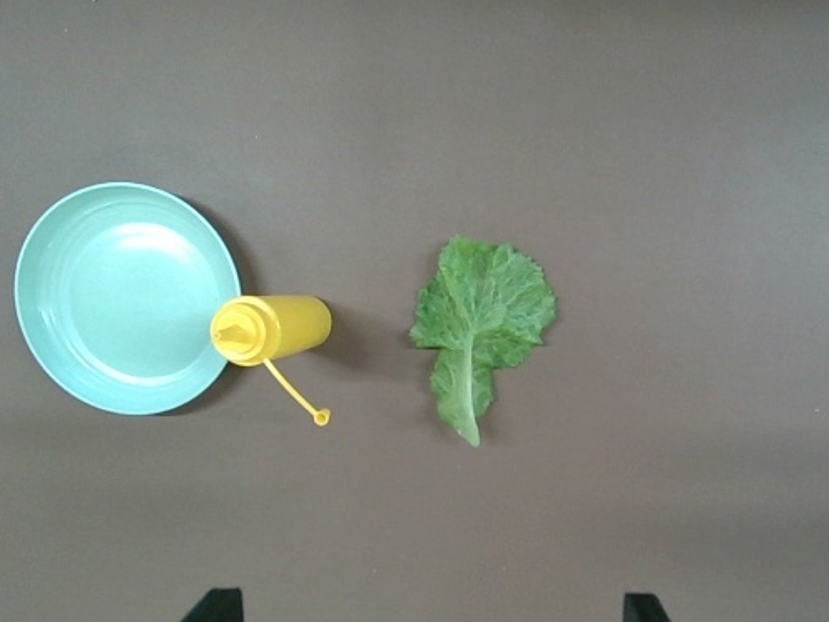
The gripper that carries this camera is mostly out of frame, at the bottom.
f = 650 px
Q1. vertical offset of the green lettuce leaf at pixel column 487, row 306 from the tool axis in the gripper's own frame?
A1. up by 7.0 centimeters

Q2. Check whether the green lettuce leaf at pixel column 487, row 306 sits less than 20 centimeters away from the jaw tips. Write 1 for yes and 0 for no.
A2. 0

